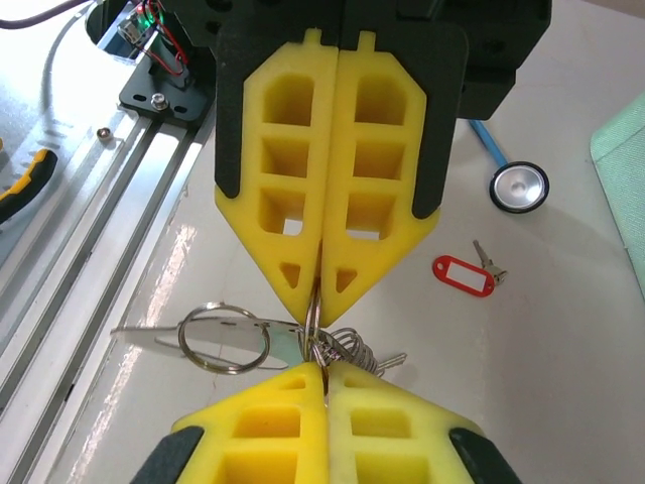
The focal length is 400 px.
Q: Starting a slow upward pan at the bottom of the picture, which would a viewer see before the other: the red-tagged key near (465, 276) or the round metal disc?
A: the round metal disc
B: the red-tagged key
A: B
Q: If the gripper moved sideways into the round metal disc, which side of the gripper, right or left, would trail behind the contact, as the camera sees it?
A: left
B: right
A: A
Q: Imagine arms parked at each side of the frame. Which arm, right or left, would need to stretch less to reach the round metal disc?
A: left
B: right
A: B
Q: A scan reads the image's pixels row by row starting from the bottom. Which does it reach first, the round metal disc or the red-tagged key near (465, 276)?
A: the red-tagged key
B: the round metal disc
A: A
